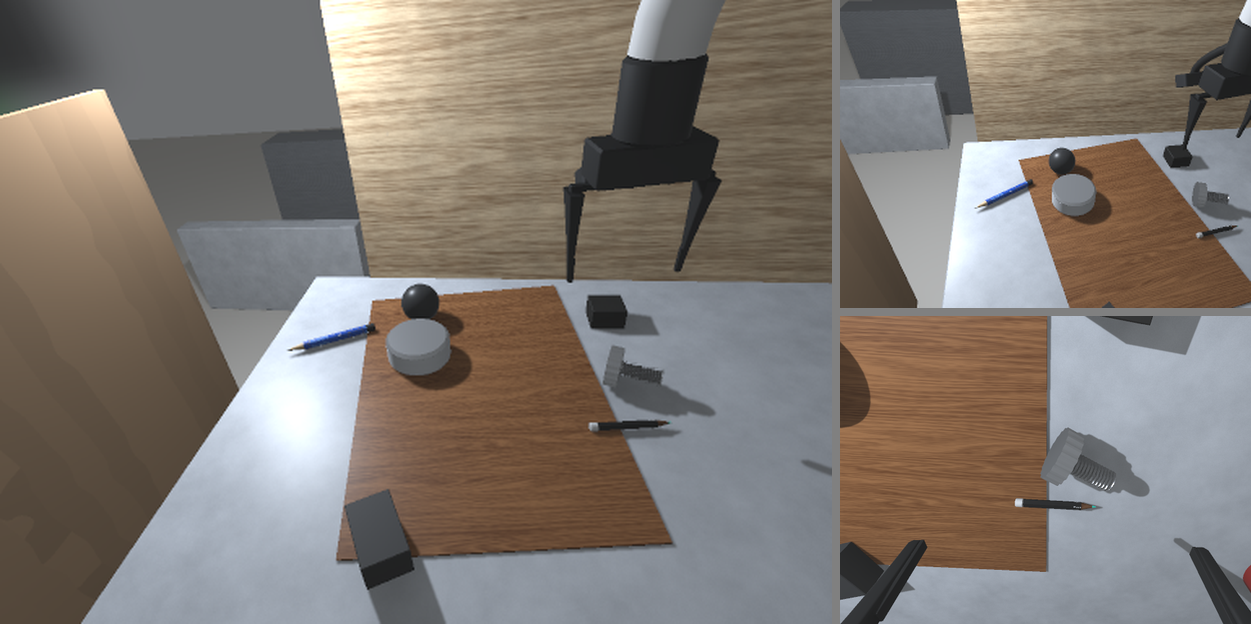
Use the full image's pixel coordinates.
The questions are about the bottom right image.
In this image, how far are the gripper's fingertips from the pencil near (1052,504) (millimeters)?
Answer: ~156 mm
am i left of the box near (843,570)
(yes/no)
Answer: no
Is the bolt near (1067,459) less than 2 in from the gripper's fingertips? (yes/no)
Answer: no
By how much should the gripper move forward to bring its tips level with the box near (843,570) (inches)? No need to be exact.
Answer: ~4 in
